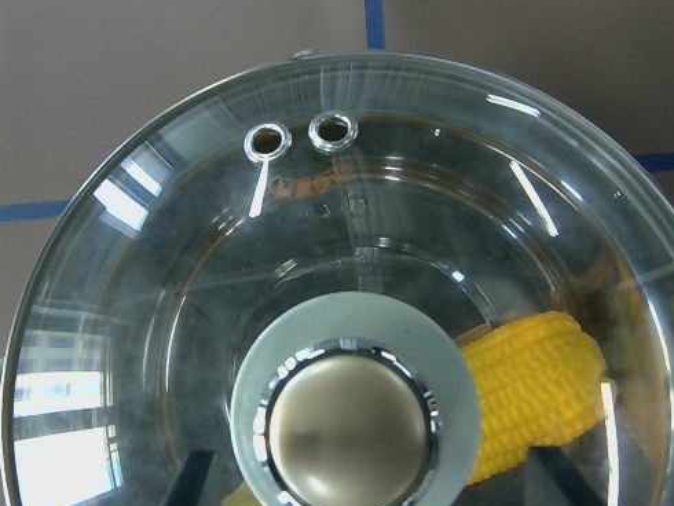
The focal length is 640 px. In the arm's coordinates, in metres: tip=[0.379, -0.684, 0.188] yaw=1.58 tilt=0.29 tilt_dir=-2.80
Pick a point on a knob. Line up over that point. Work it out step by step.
Knob: pixel (351, 431)
Spot straight below the gripper: (370, 472)
Error right in the picture ≈ -0.003 m
Error up in the picture ≈ 0.012 m
Picture right, in the arm's axes = (cos(yaw), sin(yaw)) = (cos(1.58), sin(1.58)) = (-0.009, 1.000)
Picture up, in the arm's axes = (-sin(yaw), cos(yaw)) = (-1.000, -0.009)
Move = error right × picture right + error up × picture up = -0.003 × (-0.009, 1.000) + 0.012 × (-1.000, -0.009) = (-0.012, -0.003) m
New position = tip + move = (0.379, -0.684) + (-0.012, -0.003) = (0.367, -0.687) m
Length of the move = √((-0.012)² + (-0.003)²) = 0.012 m
Lined up to begin with (within 0.02 m)? 0.012 < 0.02, so yes
